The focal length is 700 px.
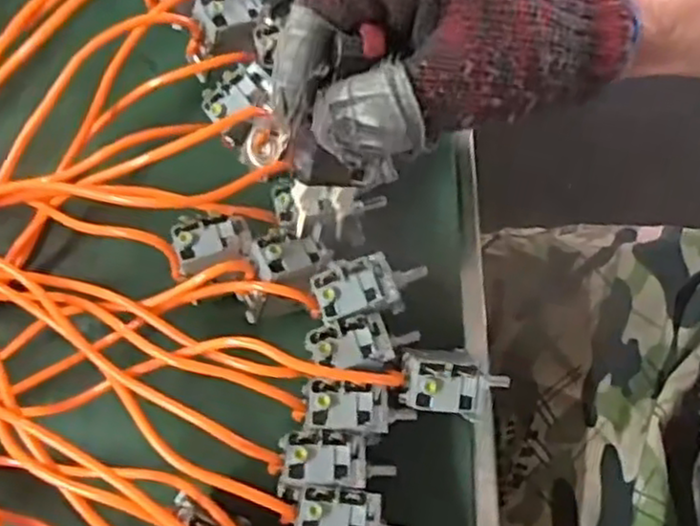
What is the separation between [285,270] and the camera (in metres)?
0.33

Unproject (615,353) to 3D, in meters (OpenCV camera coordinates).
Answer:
(0.166, 0.057, 0.433)

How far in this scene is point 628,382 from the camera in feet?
1.39

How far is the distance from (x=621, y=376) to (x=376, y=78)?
269 mm

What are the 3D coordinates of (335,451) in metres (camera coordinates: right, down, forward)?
(-0.006, 0.086, 0.318)

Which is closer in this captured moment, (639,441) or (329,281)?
(329,281)

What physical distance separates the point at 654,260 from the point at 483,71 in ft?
0.80

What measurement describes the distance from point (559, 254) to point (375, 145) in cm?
25.0

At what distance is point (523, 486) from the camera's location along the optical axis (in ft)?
1.36

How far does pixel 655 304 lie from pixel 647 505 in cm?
12.8

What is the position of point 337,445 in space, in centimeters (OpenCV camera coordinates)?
(-0.5, 8.4, 31.9)

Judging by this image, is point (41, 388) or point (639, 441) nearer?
point (41, 388)

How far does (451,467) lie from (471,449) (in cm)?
1.4

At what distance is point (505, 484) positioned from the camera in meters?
0.42

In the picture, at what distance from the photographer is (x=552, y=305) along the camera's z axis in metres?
0.46

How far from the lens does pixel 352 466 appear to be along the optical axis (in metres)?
0.32

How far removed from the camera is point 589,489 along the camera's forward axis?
400 mm

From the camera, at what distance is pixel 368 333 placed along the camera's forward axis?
1.091ft

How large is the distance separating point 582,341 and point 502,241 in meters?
0.11

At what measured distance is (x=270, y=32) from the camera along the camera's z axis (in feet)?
1.22
